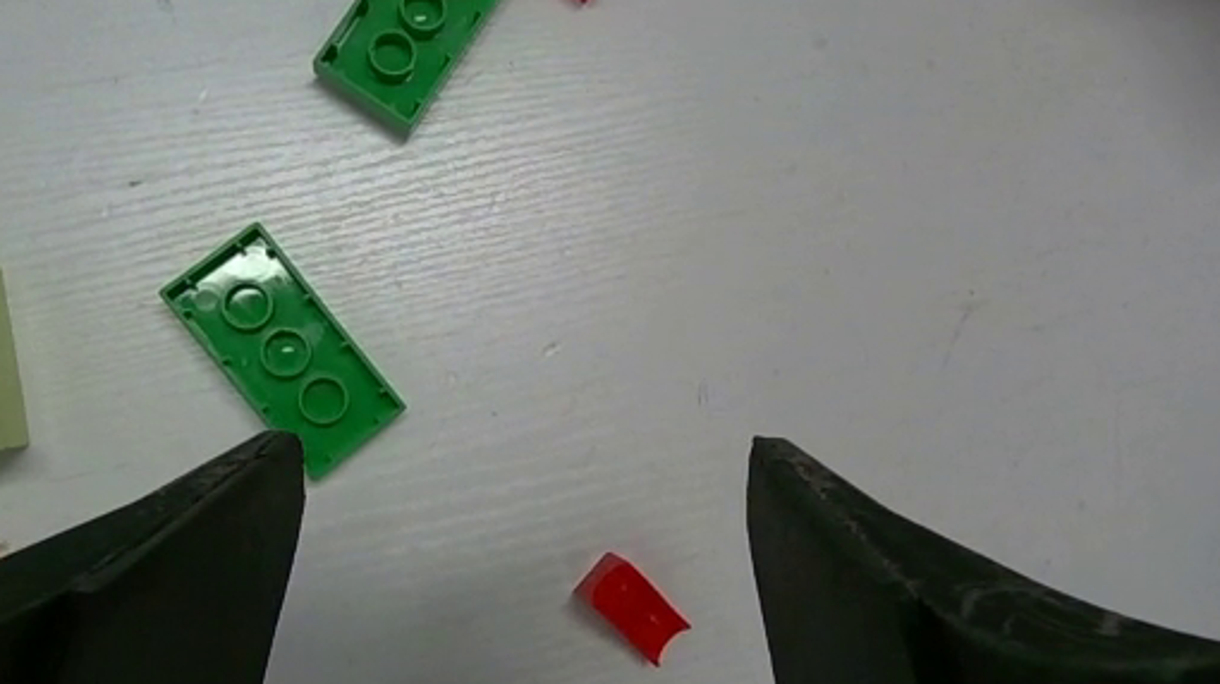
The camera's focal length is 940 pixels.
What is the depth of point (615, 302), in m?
0.28
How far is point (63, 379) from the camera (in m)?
0.25
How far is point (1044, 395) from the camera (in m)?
0.32
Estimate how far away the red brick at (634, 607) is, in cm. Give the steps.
Real size ≈ 3.1 cm
Edge pixels: (593, 569), (670, 640)
Size in pixels = √((670 − 593)² + (640 − 569)²) = 105 px
Depth = focal length × real size / size in pixels = 940 × 3.1 / 105 = 27.8 cm
